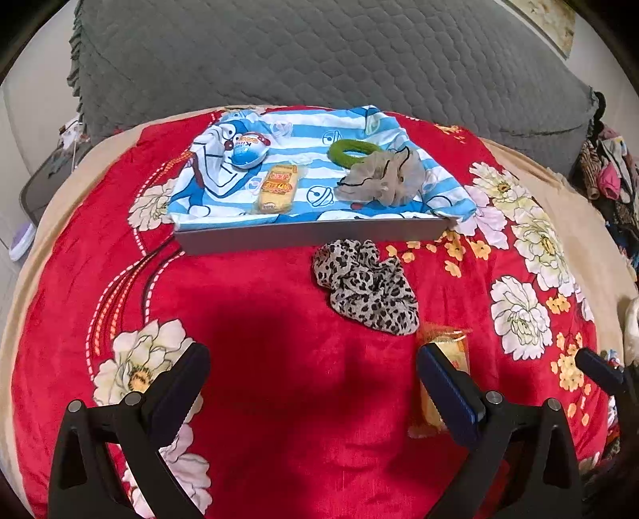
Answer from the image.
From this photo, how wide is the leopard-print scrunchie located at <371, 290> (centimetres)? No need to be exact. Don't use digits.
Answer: seven centimetres
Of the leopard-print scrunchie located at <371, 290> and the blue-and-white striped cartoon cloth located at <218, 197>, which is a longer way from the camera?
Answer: the blue-and-white striped cartoon cloth
